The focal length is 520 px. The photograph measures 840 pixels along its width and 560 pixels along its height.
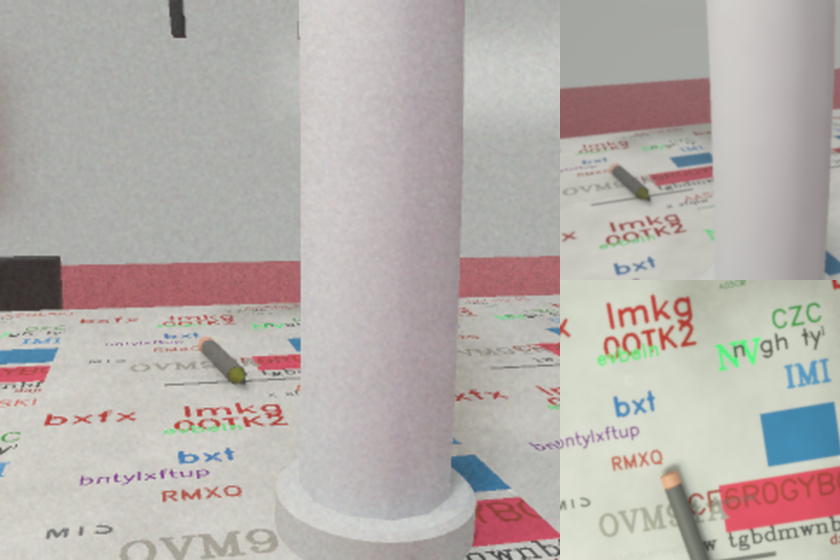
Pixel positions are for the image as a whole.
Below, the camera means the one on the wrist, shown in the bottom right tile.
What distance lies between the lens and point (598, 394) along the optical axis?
0.40 meters

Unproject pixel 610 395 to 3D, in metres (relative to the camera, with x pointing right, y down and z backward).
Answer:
(-0.069, -0.018, -0.398)

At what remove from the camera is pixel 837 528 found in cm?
39.9

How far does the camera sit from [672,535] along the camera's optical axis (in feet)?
1.31

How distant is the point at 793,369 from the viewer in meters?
0.40

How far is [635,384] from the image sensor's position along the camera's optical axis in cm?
39.8

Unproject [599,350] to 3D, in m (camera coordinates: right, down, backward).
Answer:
(-0.076, -0.052, -0.398)

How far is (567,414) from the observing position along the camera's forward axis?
399 millimetres

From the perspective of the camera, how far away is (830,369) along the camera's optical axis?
1.301 feet

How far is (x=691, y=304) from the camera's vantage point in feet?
1.30
